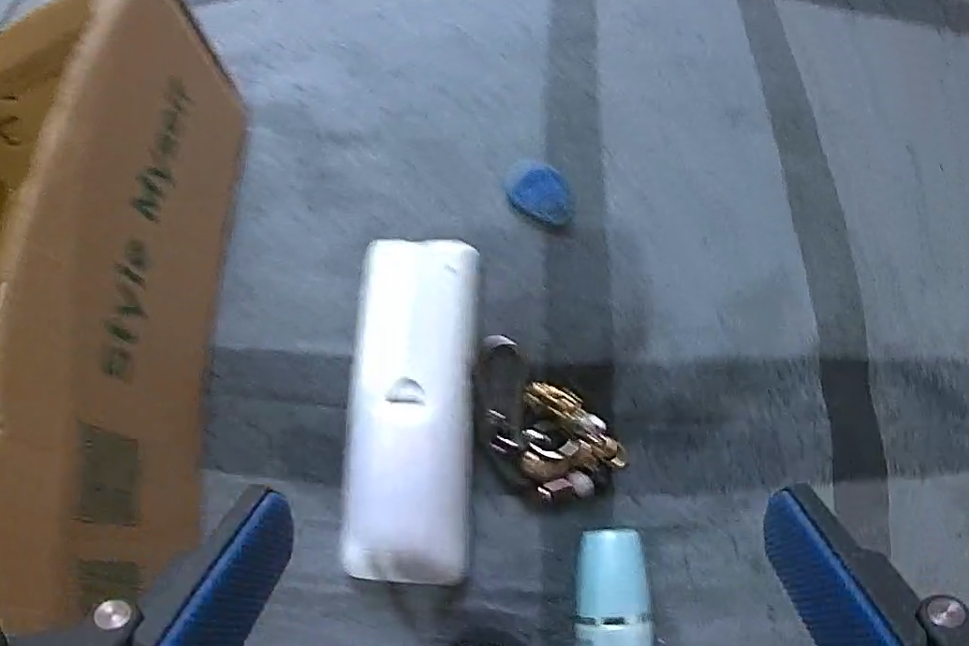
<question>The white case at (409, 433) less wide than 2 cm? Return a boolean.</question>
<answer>False</answer>
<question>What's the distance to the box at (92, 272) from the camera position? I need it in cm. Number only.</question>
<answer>14.7</answer>
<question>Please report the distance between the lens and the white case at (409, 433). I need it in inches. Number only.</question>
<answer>7.9</answer>
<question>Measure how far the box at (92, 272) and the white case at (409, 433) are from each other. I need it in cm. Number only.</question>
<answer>12.6</answer>
